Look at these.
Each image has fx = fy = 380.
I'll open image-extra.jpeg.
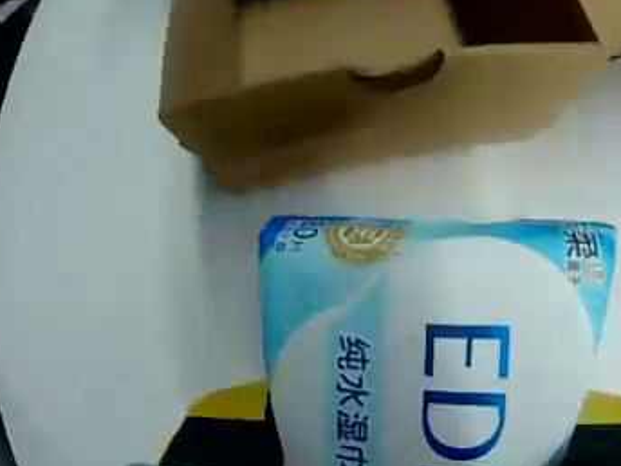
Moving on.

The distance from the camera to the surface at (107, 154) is 23 centimetres.
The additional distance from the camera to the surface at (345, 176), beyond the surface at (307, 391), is 12 centimetres.
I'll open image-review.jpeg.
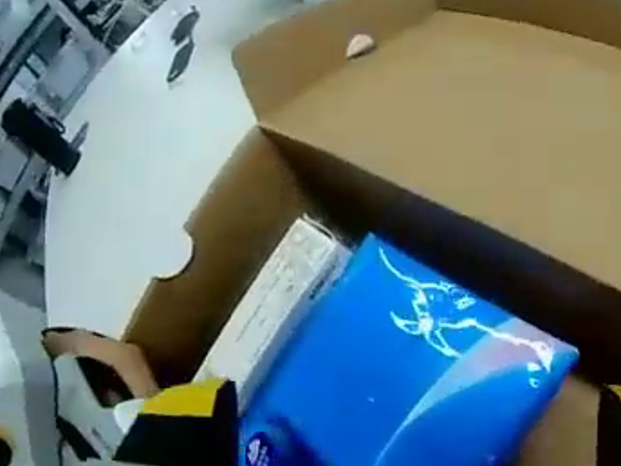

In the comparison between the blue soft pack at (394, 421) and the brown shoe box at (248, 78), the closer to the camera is the blue soft pack.
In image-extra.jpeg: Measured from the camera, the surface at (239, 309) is 20 centimetres away.
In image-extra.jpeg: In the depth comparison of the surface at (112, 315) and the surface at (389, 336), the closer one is the surface at (389, 336).
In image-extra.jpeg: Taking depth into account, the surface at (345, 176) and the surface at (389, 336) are 13 centimetres apart.
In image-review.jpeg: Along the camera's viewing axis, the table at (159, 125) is 51 centimetres out.
